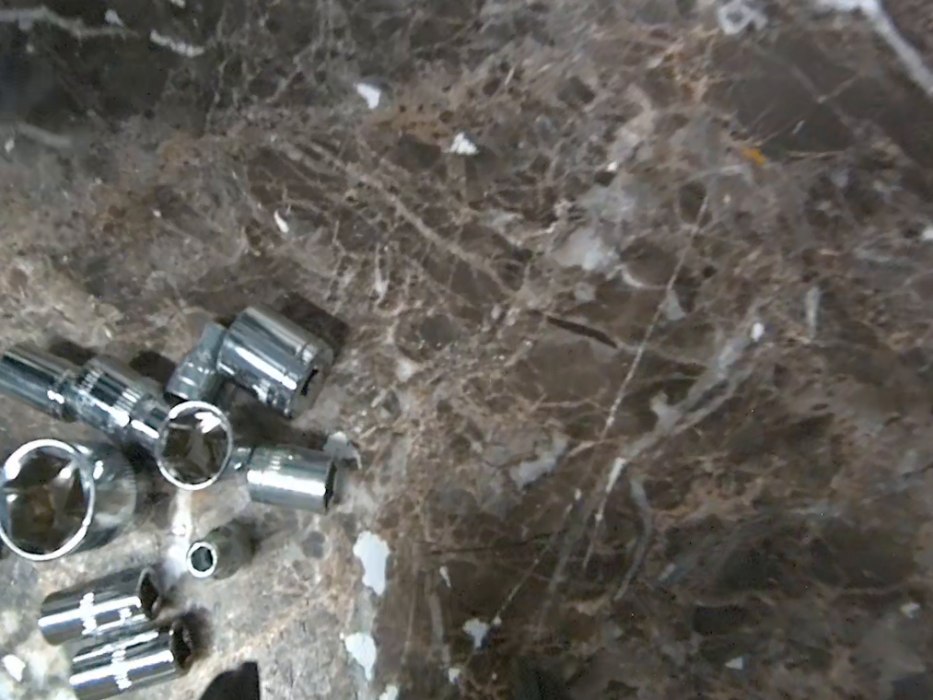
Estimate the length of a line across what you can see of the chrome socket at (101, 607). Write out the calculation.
Real size ≈ 2.9 cm
Endpoints: (37, 623), (162, 592)
Apparent size = √((162 - 37)² + (623 - 592)²) = 129 px
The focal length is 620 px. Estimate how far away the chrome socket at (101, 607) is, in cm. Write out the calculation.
Distance from the camera = focal length · real size / apparent size = 620 · 2.9 / 129 = 13.9 cm
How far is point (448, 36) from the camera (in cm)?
16.7
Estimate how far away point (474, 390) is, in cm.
15.1
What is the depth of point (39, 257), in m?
0.172
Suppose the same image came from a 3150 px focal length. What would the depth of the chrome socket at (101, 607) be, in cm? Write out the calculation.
Distance from the camera = focal length · real size / apparent size = 3150 · 2.9 / 129 = 70.8 cm
